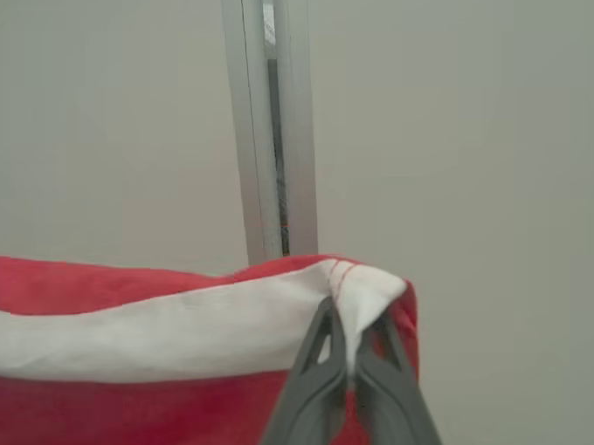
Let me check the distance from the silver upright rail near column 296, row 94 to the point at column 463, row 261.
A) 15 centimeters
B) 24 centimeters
B) 24 centimeters
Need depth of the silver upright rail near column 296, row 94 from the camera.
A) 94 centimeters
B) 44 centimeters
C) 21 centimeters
B) 44 centimeters
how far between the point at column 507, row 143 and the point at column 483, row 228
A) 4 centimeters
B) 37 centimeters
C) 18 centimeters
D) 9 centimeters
D) 9 centimeters
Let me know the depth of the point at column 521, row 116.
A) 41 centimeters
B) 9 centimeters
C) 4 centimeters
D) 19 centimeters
A) 41 centimeters
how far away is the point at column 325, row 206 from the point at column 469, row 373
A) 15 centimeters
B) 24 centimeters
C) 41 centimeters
B) 24 centimeters
